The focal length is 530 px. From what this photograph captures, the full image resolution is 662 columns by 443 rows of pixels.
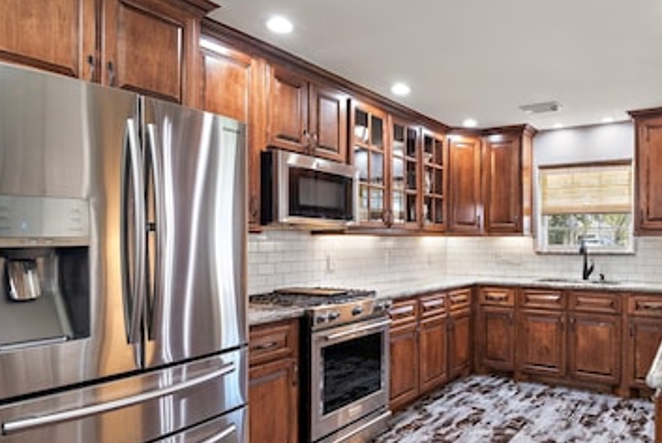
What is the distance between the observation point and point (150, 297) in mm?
1923

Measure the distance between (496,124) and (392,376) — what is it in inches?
104

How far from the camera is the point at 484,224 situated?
16.6 feet

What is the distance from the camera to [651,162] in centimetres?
409

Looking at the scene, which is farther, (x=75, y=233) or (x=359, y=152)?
(x=359, y=152)

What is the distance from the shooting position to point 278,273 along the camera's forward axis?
371cm

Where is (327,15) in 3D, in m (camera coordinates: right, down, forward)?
(0.00, -1.02, 2.68)

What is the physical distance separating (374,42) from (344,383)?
1.98 metres

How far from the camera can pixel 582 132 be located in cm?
483

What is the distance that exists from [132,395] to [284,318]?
103 cm

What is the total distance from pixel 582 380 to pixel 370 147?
2636 millimetres

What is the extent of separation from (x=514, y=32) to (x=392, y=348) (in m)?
2.23

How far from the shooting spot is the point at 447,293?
440 centimetres

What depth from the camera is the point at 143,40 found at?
94.1 inches

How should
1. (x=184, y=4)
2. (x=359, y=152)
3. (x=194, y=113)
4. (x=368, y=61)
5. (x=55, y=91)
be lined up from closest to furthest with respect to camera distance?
(x=55, y=91), (x=194, y=113), (x=184, y=4), (x=368, y=61), (x=359, y=152)

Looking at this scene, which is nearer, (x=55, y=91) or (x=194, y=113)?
(x=55, y=91)

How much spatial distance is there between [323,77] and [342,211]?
0.88 m

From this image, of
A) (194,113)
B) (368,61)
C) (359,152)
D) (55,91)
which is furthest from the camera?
(359,152)

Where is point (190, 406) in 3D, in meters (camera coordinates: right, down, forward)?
(-0.48, 0.67, 2.03)

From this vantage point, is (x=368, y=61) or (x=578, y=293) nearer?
(x=368, y=61)

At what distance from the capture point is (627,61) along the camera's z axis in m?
2.97

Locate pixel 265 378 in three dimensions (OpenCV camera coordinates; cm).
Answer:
(-30, 78, 273)

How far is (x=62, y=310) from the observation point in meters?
1.80
